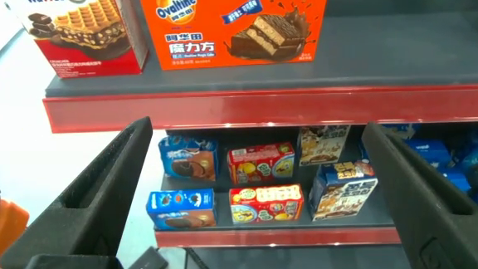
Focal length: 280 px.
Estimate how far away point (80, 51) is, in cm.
27.1
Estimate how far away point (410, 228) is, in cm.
9.3
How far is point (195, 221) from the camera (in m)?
0.561
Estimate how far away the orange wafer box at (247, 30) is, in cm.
27.0
